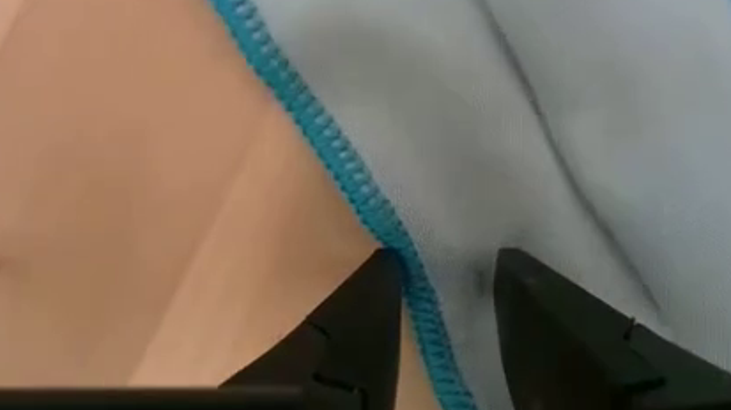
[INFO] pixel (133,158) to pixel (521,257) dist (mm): 69
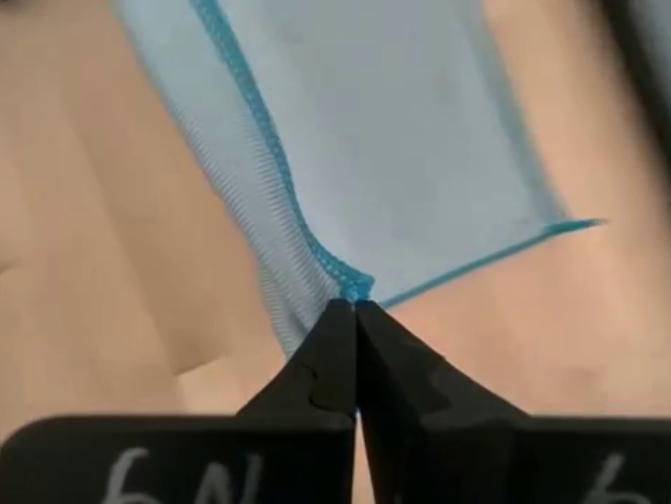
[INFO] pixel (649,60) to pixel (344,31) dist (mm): 222
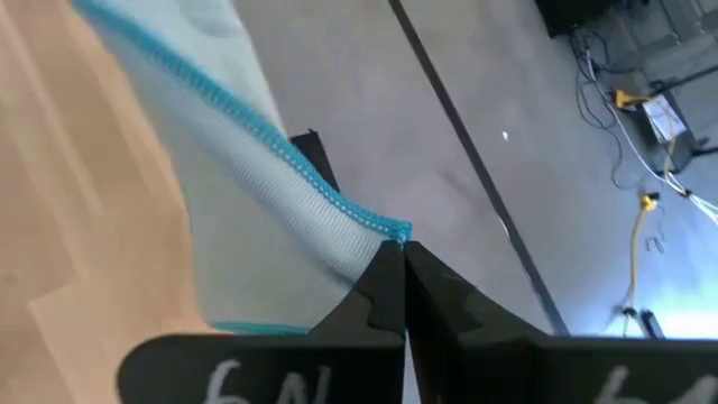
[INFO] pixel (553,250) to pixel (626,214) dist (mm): 738
